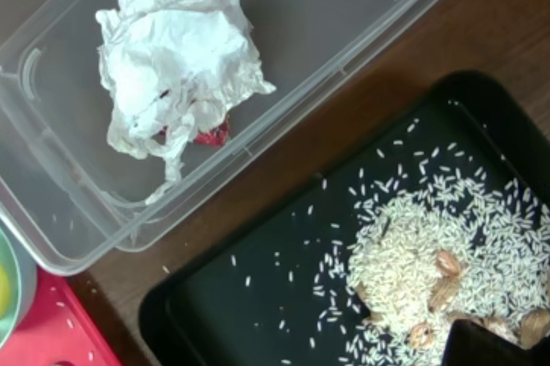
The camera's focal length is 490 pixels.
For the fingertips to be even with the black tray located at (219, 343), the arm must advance 192 mm.
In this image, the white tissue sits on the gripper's left.
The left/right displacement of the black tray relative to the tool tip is 8 mm right.
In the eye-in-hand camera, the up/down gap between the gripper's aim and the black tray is 192 mm down.
